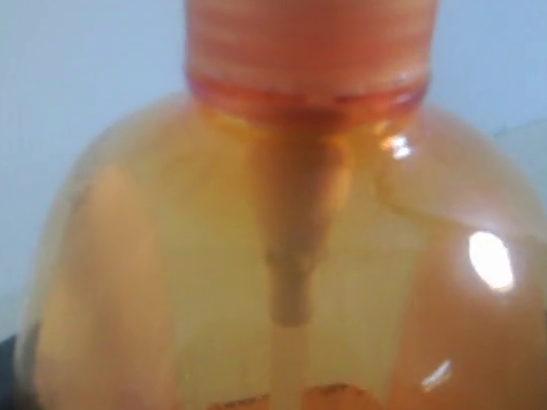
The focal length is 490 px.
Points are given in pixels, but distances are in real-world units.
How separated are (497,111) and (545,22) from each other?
112mm

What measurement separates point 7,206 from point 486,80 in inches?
21.40

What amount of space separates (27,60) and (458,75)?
428 millimetres

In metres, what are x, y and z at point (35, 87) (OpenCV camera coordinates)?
(-0.205, -0.101, 0.425)

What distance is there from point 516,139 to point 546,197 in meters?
0.113

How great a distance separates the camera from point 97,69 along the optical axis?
0.419 m

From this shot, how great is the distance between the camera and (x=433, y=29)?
494 millimetres

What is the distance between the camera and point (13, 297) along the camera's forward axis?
60.9cm

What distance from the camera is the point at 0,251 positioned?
1.897ft

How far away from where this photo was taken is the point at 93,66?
0.414 meters

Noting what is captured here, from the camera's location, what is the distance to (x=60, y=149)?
0.481 meters

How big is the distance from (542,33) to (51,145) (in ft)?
1.715

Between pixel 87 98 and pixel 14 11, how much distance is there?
0.098 meters

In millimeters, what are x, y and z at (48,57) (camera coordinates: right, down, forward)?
(-182, -120, 397)

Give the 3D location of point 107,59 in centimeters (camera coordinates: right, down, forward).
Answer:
(-13.9, -12.3, 41.1)

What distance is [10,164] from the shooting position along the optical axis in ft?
1.606

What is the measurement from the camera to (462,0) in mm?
474

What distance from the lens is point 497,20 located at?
497 mm
